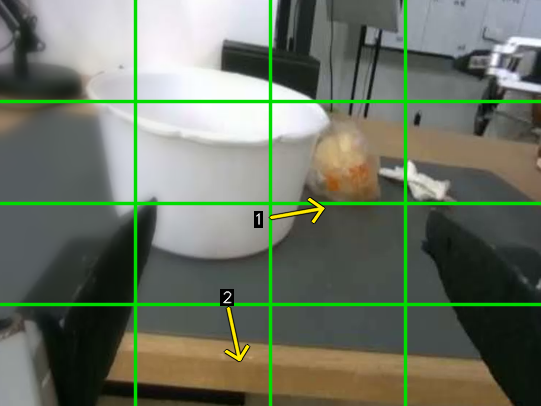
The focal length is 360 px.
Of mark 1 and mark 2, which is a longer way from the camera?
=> mark 1
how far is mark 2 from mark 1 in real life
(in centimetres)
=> about 21.6 cm
